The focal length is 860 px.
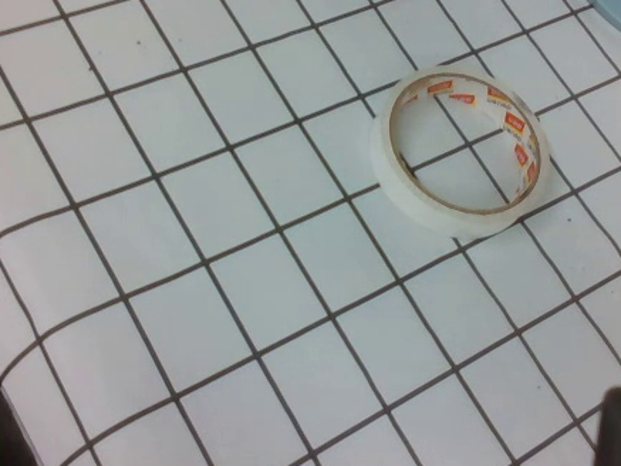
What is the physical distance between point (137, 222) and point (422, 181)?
140 mm

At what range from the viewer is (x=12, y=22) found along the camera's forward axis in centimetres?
39.2

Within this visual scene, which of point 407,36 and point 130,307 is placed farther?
point 407,36

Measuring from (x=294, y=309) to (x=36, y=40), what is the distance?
0.170m

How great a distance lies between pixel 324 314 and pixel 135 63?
0.484ft

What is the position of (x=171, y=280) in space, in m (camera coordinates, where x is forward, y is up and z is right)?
(0.364, -0.020, -0.059)

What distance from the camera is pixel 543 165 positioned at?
424 mm

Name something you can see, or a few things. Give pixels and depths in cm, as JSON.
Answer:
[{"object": "tape roll", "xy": [463, 151], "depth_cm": 43.3}]

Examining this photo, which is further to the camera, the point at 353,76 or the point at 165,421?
the point at 353,76

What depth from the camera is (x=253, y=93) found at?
0.413m

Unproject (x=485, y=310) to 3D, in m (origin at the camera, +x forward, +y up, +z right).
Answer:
(0.399, -0.036, 0.081)

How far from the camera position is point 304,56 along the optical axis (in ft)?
1.409

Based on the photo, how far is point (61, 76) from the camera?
38.8cm

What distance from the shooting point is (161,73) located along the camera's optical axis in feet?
1.322

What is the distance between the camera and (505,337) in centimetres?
39.7

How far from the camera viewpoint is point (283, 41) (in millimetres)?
429

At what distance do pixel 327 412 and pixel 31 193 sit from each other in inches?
6.09

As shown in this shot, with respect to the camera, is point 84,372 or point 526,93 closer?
point 84,372
